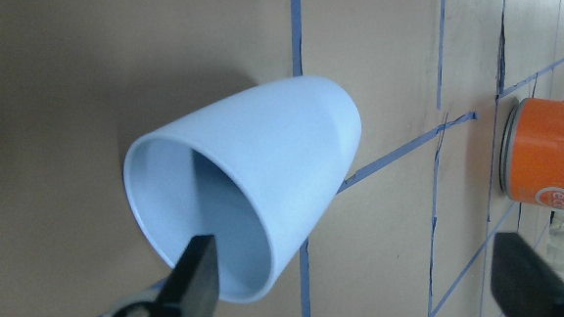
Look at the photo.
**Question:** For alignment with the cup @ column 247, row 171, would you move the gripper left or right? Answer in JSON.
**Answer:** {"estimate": "left"}

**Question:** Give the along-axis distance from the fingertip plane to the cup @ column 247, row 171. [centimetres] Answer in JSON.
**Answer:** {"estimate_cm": 1}

